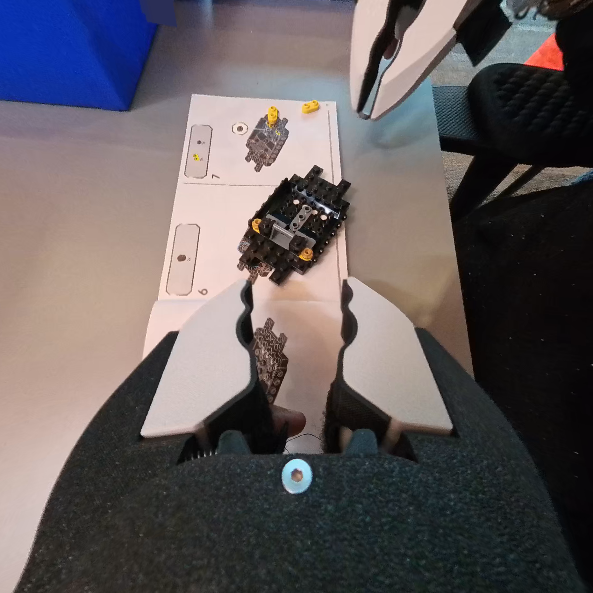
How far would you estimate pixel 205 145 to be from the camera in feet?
0.699

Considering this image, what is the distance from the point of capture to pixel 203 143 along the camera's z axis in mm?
213

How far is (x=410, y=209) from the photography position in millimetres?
201

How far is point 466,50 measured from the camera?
6.63 inches

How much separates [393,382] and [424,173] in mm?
205

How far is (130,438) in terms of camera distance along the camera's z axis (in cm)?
6.1

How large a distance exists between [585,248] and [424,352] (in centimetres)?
16.8

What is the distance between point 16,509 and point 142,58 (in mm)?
340

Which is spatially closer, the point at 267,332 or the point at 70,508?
the point at 70,508

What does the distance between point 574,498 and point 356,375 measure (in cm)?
16.5

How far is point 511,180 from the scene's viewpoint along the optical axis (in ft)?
3.357

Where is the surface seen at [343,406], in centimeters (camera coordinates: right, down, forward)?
(1.3, 3.1, 7.2)

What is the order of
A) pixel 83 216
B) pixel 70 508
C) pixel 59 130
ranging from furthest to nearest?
pixel 59 130 > pixel 83 216 > pixel 70 508

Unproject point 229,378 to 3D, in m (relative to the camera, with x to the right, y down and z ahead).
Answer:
(-0.019, 0.024, 0.075)

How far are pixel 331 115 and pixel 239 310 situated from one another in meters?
0.215

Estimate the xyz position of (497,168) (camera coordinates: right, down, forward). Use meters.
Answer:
(0.254, -0.161, 0.324)

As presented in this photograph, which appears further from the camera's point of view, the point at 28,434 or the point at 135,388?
the point at 28,434

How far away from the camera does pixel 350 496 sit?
0.152 ft

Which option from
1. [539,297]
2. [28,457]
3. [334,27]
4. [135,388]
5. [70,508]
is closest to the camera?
[70,508]

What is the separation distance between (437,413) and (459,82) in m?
1.763

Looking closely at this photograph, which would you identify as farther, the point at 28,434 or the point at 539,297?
the point at 539,297

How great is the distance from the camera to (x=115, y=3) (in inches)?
7.59

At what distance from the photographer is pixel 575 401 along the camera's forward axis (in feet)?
0.458
